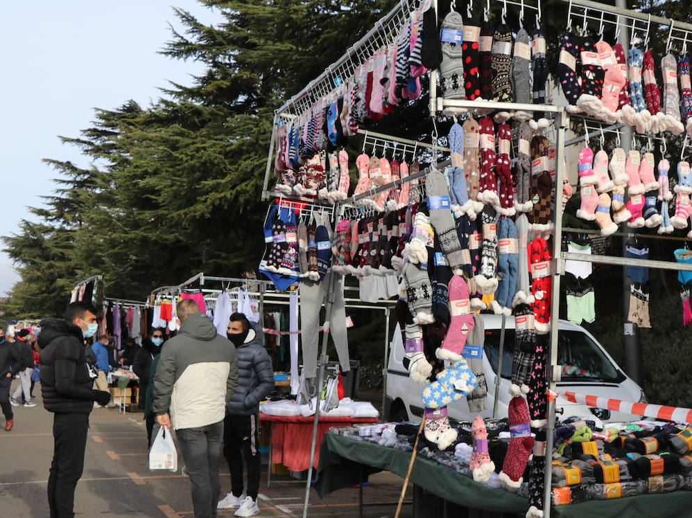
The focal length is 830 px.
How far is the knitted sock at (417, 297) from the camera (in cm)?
504.3
